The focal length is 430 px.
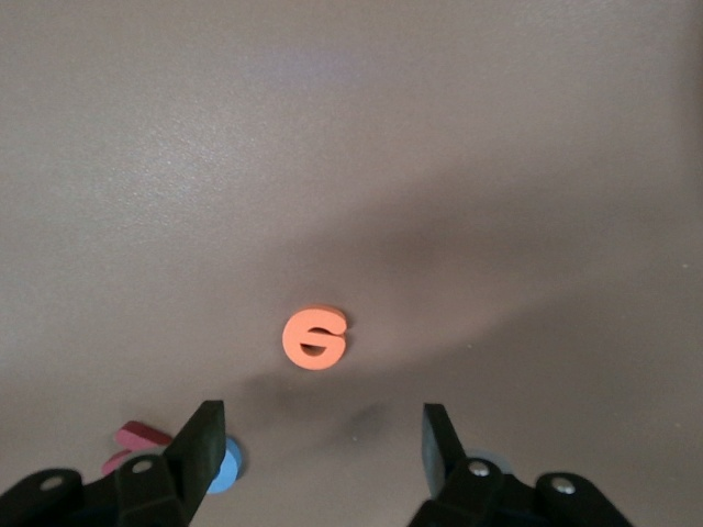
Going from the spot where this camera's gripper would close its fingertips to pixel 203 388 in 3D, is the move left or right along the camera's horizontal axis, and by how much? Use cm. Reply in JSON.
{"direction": "left", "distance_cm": 5.4}

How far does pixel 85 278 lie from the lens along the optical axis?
6.84 inches

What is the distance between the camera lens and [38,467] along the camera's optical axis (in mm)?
187

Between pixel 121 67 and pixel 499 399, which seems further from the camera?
pixel 499 399

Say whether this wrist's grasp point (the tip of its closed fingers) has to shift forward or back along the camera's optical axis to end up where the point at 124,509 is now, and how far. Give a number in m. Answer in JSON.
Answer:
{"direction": "back", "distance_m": 0.072}

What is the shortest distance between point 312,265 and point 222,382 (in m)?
0.064

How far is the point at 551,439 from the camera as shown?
0.185 m

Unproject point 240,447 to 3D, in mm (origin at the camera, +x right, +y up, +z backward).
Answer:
(-50, -80, -185)

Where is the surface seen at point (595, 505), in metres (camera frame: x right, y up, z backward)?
(0.054, -0.054, -0.095)

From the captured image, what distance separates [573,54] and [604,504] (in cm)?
15.2

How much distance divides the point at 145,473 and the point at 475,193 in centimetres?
14.4

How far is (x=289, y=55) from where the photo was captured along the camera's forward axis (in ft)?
0.527

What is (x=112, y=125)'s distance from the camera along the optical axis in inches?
6.48

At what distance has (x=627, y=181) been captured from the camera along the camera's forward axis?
16.8 cm

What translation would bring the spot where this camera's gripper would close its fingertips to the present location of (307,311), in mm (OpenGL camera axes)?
(-8, 41, -5)

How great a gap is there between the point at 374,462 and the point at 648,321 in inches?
5.18

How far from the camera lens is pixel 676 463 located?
18.7 cm

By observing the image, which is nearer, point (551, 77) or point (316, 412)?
point (551, 77)

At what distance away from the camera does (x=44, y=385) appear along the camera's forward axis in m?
0.181

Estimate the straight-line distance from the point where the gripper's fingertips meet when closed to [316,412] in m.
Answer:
0.020

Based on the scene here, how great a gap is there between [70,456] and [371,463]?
0.133 m

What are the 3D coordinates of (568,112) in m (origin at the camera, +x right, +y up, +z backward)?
(0.083, 0.059, -0.164)

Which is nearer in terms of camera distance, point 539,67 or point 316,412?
point 539,67

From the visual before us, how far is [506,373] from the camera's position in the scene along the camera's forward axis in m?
0.180

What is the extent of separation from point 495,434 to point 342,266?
100mm
